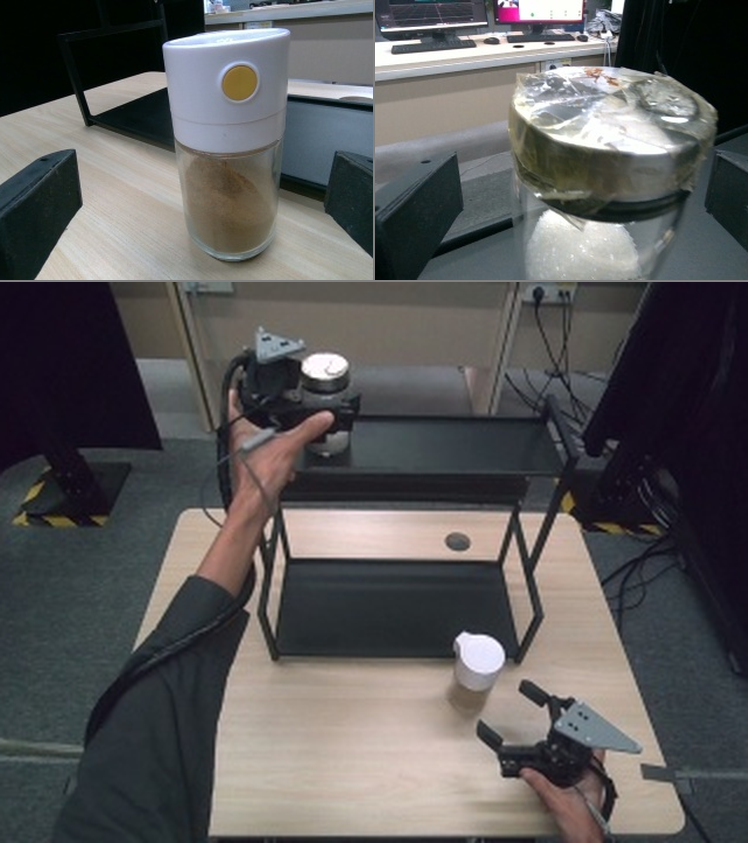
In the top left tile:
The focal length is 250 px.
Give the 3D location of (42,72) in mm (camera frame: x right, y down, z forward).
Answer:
(-746, -348, 1282)

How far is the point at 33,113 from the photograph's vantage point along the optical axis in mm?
521

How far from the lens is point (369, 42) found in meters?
1.359

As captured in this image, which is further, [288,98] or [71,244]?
[288,98]

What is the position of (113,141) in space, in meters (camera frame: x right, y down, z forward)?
(-0.106, 0.002, 0.363)

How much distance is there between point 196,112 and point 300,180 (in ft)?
0.479

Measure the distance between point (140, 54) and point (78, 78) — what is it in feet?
3.424

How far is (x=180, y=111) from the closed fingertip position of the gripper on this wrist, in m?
0.028

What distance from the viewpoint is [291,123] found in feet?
1.103

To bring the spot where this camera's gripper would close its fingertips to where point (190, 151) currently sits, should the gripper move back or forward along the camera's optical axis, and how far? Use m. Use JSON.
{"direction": "forward", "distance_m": 0.024}

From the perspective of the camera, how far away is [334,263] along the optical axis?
0.168 meters

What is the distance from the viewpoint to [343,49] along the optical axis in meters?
1.447

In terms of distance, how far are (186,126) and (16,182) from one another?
8.1 cm

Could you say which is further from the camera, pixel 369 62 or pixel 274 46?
pixel 369 62

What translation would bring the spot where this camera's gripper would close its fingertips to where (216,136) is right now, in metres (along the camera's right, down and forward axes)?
(0.009, -0.008, 0.012)

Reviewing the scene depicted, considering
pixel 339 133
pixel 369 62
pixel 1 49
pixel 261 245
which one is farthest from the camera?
pixel 369 62

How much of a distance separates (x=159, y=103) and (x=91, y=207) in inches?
10.25

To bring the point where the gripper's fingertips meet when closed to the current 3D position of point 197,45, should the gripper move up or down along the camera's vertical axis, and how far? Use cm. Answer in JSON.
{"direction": "up", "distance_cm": 4.9}

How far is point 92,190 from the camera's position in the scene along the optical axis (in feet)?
0.864

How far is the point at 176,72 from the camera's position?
0.121 m

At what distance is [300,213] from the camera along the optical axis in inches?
8.18

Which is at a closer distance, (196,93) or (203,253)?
(196,93)

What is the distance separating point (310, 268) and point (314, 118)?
22.6cm

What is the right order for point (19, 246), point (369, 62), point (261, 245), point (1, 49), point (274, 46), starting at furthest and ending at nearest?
point (369, 62) → point (1, 49) → point (261, 245) → point (274, 46) → point (19, 246)

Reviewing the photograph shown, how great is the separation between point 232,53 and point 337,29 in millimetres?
1650

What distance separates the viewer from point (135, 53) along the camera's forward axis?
1.345m

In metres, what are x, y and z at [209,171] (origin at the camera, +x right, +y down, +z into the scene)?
(0.012, 0.017, 0.137)
